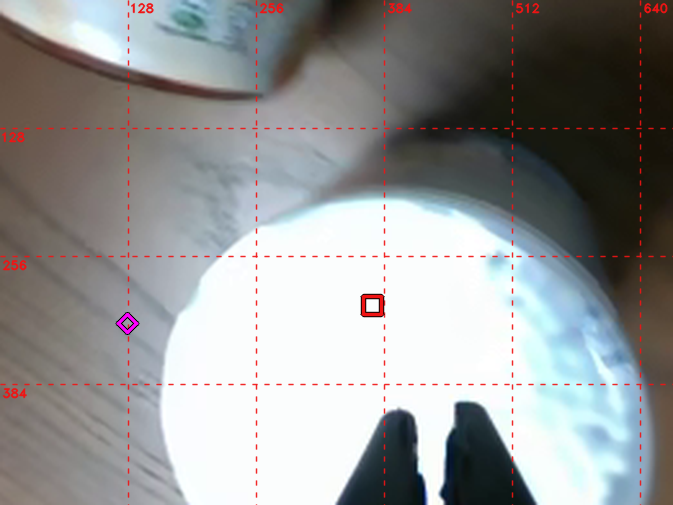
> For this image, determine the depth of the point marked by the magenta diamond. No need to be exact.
0.24 meters.
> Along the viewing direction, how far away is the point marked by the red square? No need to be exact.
0.12 meters.
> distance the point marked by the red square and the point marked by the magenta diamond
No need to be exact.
0.14 meters.
